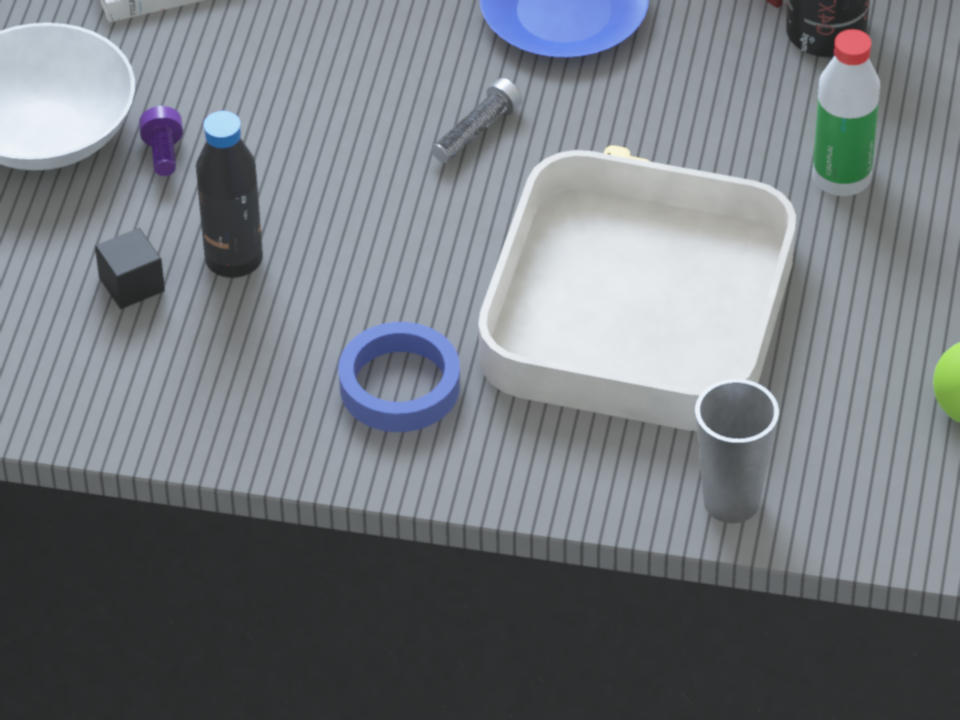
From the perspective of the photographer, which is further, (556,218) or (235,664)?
(235,664)

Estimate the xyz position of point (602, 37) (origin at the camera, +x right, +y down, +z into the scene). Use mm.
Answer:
(110, -290, 3455)

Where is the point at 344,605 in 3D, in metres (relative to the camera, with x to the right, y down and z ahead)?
(-0.144, 0.261, 4.085)

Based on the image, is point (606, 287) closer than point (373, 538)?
Yes

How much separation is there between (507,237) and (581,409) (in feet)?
0.560

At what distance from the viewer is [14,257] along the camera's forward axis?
3.301 m

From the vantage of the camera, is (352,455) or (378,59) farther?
(378,59)

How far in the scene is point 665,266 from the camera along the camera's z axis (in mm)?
3281

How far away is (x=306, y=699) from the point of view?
400.5cm

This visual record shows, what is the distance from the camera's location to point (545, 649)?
4.044 m

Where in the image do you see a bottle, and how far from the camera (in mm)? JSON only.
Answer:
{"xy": [846, 118], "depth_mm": 3265}

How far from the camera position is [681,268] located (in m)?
3.279

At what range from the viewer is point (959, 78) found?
11.254 ft

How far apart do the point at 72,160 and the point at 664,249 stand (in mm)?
518

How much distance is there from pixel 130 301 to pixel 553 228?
36.9 cm

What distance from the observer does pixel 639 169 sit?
3305mm

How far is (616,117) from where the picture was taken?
11.166 feet

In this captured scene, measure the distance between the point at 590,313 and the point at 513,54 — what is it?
1.059ft

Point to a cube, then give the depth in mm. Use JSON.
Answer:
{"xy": [130, 268], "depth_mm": 3233}
